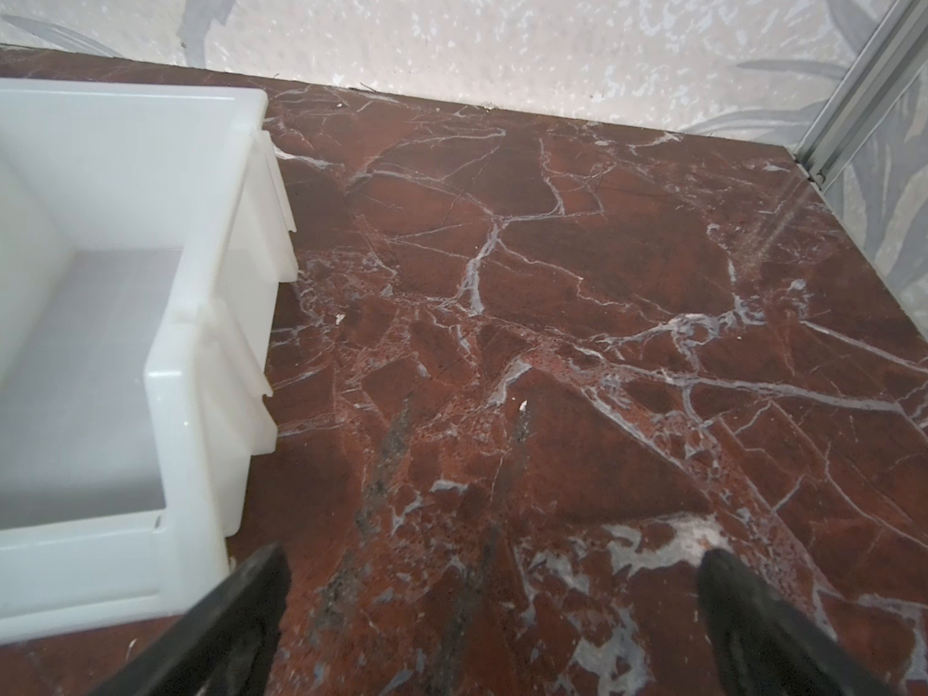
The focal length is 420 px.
Q1. How much must you move, and which ways, to put your fingers on the white three-bay bin at (101,217)?
A1. 18.7 cm to the left; 4.1 cm up; 14.7 cm forward.

